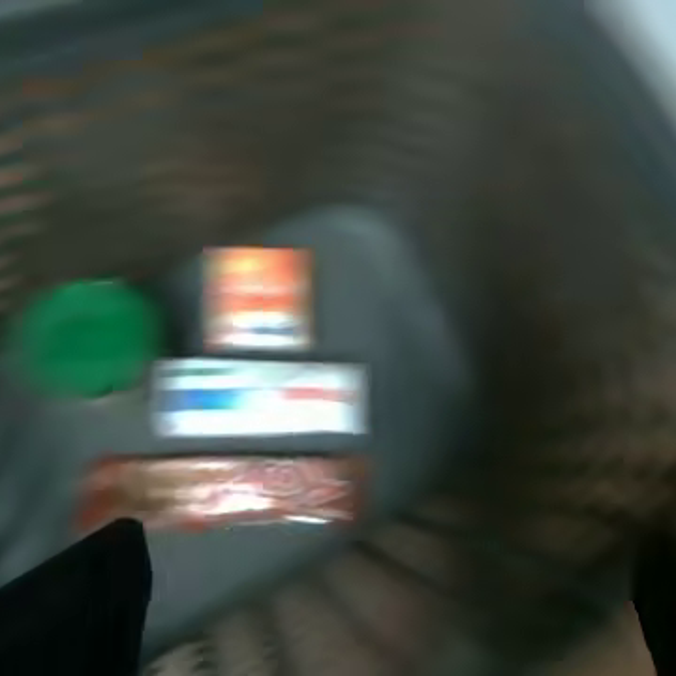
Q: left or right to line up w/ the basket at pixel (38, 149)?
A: left
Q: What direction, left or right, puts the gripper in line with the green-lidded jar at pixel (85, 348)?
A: left
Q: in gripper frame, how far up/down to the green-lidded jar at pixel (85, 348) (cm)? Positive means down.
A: 10.6
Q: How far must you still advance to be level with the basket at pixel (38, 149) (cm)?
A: 22.0
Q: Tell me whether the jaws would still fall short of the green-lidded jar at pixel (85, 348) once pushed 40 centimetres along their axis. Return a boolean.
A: false
